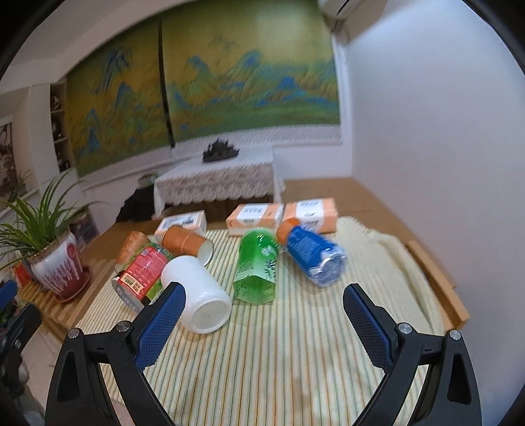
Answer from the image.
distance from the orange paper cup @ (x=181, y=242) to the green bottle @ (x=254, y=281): 17.3 cm
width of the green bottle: 5.3 cm
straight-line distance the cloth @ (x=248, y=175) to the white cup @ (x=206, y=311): 91.0 cm
